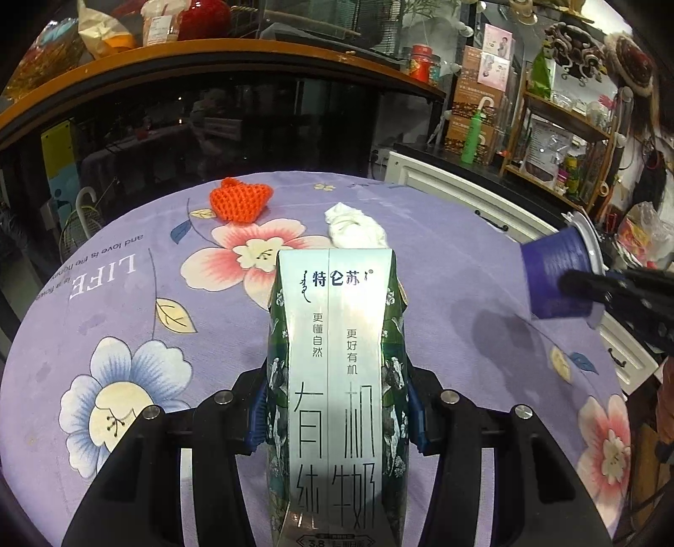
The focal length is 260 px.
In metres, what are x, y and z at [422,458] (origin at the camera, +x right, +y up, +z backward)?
(0.053, -0.110, -0.128)

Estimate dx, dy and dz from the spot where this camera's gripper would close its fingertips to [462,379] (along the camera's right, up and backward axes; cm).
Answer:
(9.7, -4.1, -4.5)

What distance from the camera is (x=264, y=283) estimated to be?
232 mm

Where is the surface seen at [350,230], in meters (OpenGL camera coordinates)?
(0.014, 0.059, -0.293)

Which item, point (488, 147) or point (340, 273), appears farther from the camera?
point (488, 147)

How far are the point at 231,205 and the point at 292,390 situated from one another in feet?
0.91

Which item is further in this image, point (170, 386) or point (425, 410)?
point (170, 386)

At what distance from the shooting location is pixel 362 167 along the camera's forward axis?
1.29 metres

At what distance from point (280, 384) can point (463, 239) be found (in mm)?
346

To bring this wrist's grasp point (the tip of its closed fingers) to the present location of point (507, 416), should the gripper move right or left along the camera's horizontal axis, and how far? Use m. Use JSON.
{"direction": "right", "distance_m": 0.057}

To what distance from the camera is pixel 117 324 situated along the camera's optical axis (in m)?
0.17

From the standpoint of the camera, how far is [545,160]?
0.57 m

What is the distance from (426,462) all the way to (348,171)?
1.42 meters

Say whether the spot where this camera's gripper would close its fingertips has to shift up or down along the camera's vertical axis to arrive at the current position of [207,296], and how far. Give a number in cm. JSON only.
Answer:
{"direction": "up", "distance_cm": 2.2}

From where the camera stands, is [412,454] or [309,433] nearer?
[309,433]

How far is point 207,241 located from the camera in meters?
0.27

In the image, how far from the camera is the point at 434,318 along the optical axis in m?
0.22

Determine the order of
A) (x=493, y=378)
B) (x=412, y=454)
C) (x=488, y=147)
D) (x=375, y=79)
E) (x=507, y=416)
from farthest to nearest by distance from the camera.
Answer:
(x=488, y=147) > (x=375, y=79) > (x=493, y=378) > (x=412, y=454) > (x=507, y=416)

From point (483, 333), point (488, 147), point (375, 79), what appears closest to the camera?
point (483, 333)

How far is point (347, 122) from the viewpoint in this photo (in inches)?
46.74

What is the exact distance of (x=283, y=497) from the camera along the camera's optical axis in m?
0.06

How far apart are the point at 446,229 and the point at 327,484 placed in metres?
0.37

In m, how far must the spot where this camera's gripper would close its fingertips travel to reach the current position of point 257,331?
0.09

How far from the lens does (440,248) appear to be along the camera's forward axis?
0.32m

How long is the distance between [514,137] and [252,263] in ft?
3.24

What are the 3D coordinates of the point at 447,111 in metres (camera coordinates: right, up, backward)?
(0.435, 0.685, -0.801)

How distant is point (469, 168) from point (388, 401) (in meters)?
0.80
